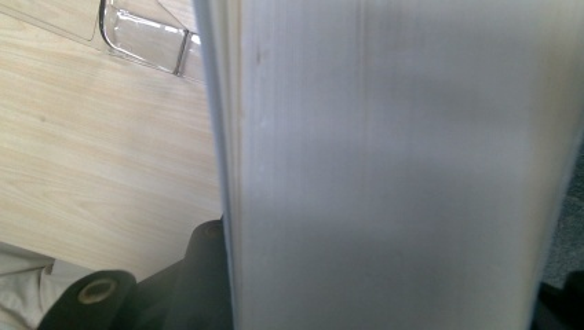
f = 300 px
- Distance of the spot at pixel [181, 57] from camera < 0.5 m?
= yes
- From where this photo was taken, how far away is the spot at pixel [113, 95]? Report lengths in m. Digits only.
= 0.311
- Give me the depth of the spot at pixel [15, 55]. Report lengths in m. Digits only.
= 0.311
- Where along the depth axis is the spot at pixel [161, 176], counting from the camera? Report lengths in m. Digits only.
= 0.320
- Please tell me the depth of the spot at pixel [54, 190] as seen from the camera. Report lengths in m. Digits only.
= 0.329
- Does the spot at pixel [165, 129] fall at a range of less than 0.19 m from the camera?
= no
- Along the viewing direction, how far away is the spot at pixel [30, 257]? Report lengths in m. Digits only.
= 0.455
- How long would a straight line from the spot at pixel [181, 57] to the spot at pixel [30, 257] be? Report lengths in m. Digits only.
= 0.411
